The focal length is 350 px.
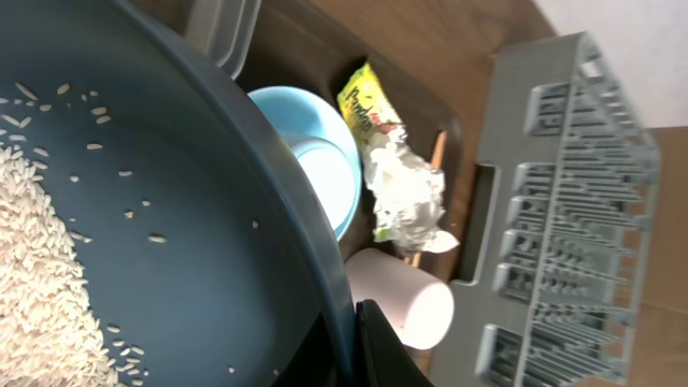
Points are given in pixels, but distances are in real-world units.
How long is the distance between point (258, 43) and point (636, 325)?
969mm

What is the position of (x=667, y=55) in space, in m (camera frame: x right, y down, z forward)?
(0.520, -0.226, 0.562)

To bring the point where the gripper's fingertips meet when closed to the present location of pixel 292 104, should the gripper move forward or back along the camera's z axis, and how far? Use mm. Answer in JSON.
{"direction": "forward", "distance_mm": 147}

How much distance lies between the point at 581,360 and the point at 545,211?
1.326 feet

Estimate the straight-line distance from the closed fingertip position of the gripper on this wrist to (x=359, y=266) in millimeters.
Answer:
224

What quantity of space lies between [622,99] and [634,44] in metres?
0.130

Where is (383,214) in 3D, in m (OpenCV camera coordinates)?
(0.031, 0.017, 0.303)

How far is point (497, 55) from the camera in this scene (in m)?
0.464

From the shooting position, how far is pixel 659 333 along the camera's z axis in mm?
744

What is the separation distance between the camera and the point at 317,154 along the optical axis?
0.636 ft

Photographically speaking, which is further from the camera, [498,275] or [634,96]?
[634,96]

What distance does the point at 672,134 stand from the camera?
0.820 metres

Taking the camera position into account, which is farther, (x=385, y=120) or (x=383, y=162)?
(x=385, y=120)

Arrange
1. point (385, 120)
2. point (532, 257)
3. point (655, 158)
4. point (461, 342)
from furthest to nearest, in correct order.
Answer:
point (655, 158), point (461, 342), point (532, 257), point (385, 120)

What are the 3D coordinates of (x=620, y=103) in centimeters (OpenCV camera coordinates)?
(40.5, -13.4, 51.0)

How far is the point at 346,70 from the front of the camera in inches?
12.09

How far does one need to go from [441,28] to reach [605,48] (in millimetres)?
383

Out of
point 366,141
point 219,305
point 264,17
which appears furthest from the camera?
point 366,141

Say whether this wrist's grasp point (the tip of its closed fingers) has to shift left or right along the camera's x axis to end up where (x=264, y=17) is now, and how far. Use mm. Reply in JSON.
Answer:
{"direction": "left", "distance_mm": 59}

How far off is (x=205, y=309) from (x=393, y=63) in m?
0.291

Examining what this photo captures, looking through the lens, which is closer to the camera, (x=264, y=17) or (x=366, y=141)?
(x=264, y=17)

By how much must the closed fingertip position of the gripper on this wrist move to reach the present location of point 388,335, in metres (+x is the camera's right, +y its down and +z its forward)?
(0.010, -0.004, -0.021)

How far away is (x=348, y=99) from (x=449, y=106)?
0.142 meters

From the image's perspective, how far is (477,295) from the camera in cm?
40.9

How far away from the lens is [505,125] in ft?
1.419

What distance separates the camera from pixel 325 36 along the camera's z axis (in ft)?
0.935

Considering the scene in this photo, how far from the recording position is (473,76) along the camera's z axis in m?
0.437
